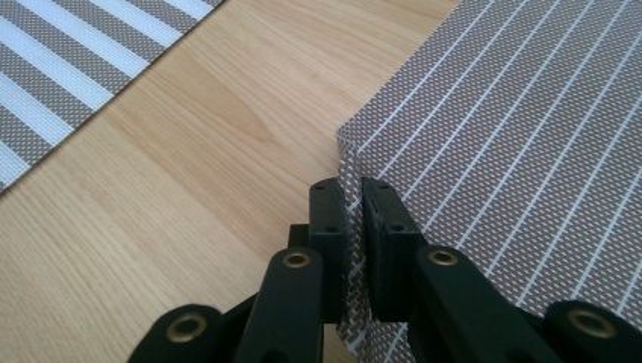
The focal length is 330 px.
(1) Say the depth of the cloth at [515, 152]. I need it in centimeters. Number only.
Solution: 11.7
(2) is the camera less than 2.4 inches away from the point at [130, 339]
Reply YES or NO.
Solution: NO
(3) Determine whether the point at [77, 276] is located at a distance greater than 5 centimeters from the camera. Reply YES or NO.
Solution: YES
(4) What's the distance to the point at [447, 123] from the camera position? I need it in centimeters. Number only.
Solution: 12.7
